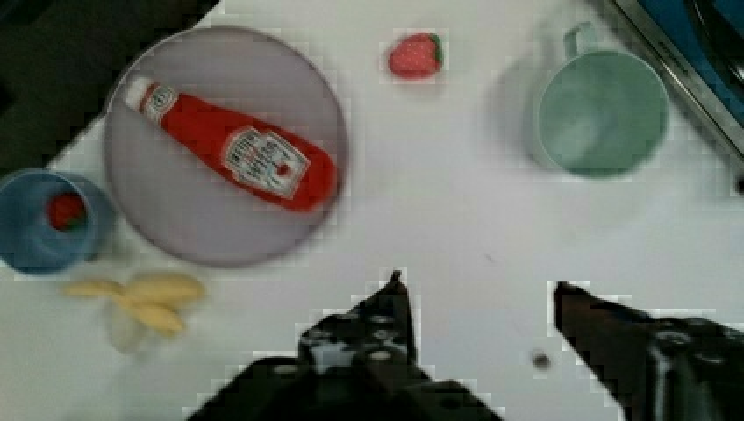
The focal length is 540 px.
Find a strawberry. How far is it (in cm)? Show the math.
Position in the image: (414, 55)
Opposite edges: (389, 63), (435, 52)
Size in pixels = sqrt((435 - 389)^2 + (63 - 52)^2) = 47 px
True size: about 5.3 cm
Distance from the camera = focal length * true size / size in pixels = 540 * 5.3 / 47 = 60.9 cm
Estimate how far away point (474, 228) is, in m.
0.630
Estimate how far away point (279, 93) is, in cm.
62.5
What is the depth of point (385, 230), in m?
0.631
